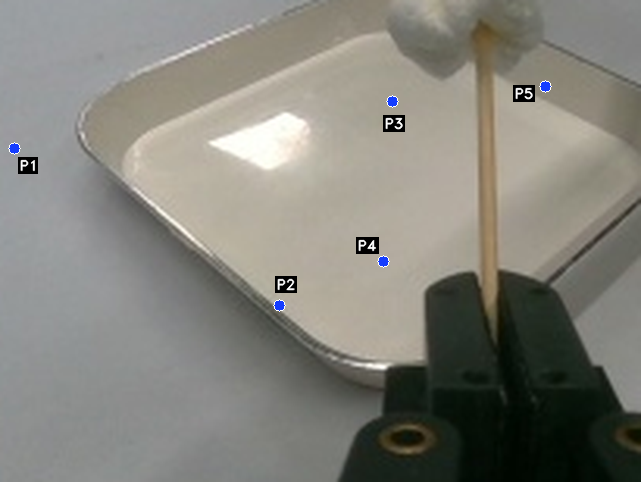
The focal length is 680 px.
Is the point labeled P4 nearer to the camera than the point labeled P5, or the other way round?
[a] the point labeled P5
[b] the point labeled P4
[b]
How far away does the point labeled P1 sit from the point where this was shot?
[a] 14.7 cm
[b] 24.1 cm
[b]
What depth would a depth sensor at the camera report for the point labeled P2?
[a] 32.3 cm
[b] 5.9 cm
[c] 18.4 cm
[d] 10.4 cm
[c]
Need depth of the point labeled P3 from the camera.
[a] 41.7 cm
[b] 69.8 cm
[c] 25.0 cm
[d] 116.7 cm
[c]
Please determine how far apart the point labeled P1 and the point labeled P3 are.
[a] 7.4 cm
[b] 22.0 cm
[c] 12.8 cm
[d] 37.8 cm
[c]
